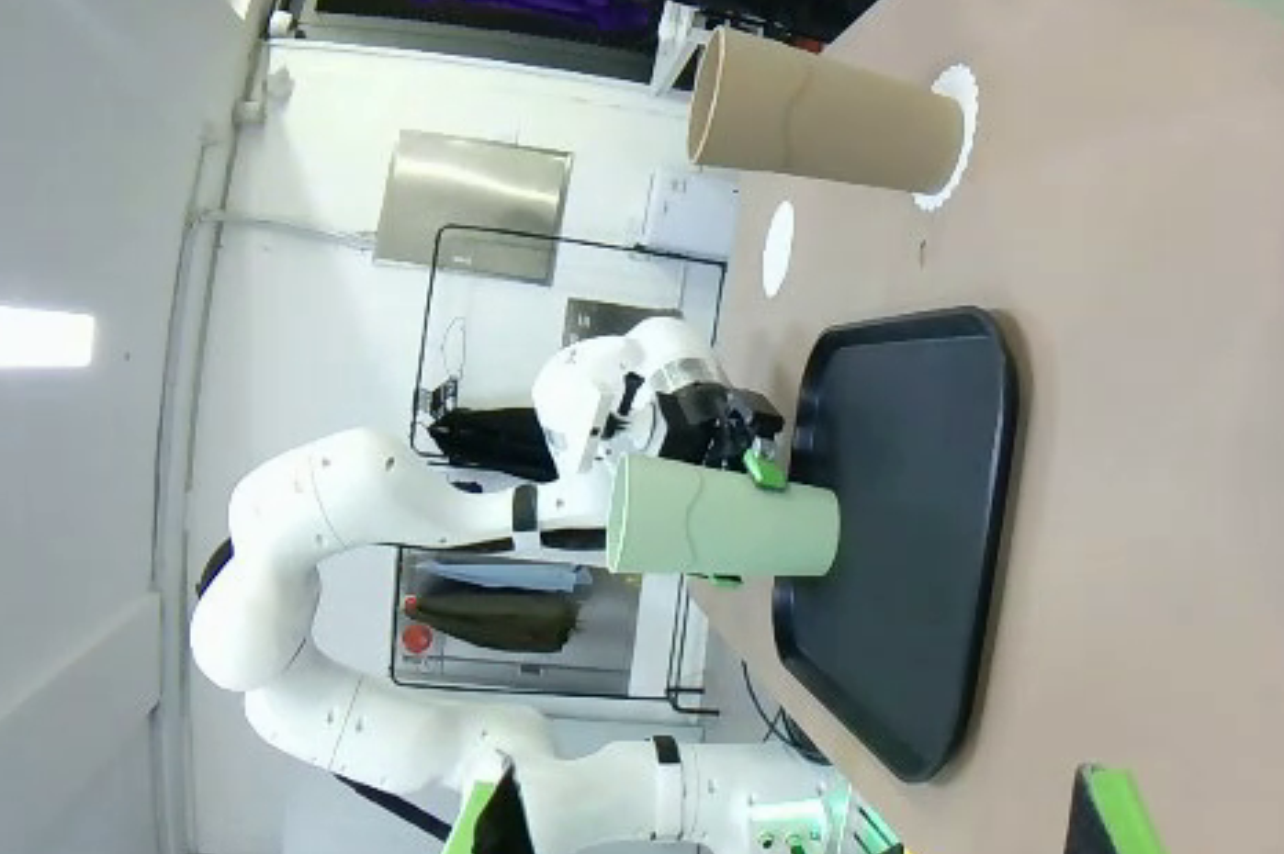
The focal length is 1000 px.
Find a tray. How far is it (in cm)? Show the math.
Location: (905, 422)
Edge pixels: (865, 744), (919, 315)
Apparent span = √((919 - 865)² + (744 - 315)²) = 432 px
Actual span ≈ 26.3 cm
Depth = focal length × actual span / apparent span = 1000 × 26.3 / 432 = 60.9 cm
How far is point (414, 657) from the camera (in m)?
4.12
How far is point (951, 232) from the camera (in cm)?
58.7
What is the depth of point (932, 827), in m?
0.53
